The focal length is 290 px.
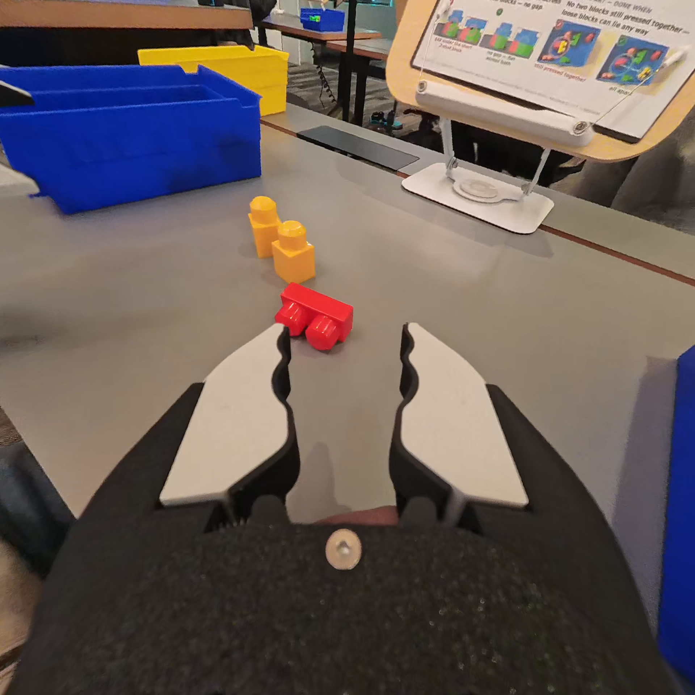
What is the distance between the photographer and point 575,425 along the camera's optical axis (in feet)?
0.762

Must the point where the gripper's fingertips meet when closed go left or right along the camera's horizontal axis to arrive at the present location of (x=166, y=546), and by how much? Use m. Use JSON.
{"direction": "left", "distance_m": 0.032}

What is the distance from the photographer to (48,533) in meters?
0.275

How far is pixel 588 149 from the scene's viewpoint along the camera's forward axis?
32.0cm

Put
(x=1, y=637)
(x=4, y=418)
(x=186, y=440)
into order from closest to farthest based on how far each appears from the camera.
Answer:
(x=186, y=440) < (x=1, y=637) < (x=4, y=418)

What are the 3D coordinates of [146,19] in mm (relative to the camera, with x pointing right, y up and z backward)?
(-390, 634, -564)

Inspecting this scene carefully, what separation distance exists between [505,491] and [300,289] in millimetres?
228

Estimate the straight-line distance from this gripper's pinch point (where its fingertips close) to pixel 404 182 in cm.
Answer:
45.2

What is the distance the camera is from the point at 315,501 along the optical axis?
0.598 ft

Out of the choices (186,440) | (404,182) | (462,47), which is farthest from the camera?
(404,182)

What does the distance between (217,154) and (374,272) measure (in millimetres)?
292

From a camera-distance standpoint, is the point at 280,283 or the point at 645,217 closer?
the point at 280,283

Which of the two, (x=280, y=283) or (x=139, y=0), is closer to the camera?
(x=280, y=283)

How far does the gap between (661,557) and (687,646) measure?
51mm

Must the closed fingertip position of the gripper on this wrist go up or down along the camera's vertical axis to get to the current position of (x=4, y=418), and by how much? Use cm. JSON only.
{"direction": "down", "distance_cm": 23.1}

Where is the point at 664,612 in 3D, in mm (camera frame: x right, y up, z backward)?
(172, -143, -158)

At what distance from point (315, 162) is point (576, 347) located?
0.501m

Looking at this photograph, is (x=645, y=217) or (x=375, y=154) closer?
(x=375, y=154)

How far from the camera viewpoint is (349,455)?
7.96 inches

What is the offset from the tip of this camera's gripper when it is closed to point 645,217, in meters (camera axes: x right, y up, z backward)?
(0.683, 0.288, -0.524)

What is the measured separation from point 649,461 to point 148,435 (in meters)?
0.317

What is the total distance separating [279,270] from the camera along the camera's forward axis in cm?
31.0

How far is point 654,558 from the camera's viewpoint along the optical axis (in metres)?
0.178

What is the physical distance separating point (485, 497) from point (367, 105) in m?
4.580

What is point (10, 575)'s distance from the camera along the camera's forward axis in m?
0.214

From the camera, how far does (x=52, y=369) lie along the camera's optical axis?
0.737 ft

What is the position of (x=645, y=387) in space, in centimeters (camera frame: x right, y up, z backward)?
(26.8, -3.6, -26.3)
